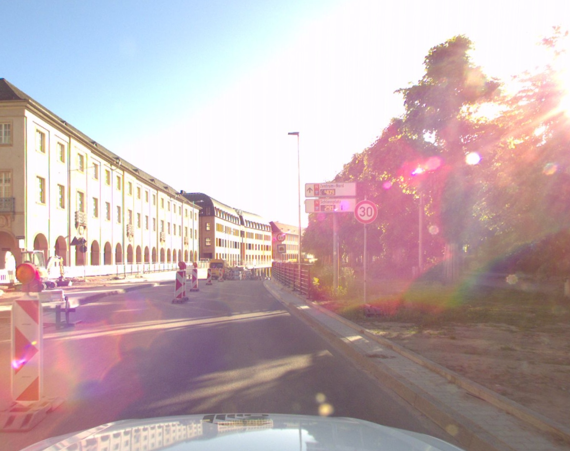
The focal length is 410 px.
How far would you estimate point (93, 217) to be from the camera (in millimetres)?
40073

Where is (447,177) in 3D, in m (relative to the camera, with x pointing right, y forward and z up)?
(6.43, 17.85, 1.87)

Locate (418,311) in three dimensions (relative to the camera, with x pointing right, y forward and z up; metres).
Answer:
(3.32, 10.80, -2.21)

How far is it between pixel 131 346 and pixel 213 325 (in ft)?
8.98

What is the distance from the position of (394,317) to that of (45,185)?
102 feet

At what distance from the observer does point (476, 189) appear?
17114 mm

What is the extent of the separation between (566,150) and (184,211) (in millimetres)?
71237

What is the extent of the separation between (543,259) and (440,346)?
7796 millimetres

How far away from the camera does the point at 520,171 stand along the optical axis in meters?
13.1

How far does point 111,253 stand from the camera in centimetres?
4466

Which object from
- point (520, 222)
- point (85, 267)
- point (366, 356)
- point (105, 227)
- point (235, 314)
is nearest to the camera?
point (366, 356)

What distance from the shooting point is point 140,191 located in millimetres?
55748

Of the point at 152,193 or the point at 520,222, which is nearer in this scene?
the point at 520,222

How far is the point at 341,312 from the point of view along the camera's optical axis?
1073cm

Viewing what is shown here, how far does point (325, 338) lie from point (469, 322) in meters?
3.31

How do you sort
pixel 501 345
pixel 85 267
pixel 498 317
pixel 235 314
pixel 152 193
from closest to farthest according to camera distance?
pixel 501 345, pixel 498 317, pixel 235 314, pixel 85 267, pixel 152 193

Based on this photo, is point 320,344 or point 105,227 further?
point 105,227

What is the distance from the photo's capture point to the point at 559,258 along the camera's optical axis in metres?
12.9

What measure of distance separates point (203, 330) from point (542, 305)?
9568 millimetres

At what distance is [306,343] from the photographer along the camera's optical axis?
754 cm

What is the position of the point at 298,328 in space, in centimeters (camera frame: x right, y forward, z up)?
(26, 942, -236)

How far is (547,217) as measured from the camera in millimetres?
12498

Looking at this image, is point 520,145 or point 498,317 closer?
point 498,317
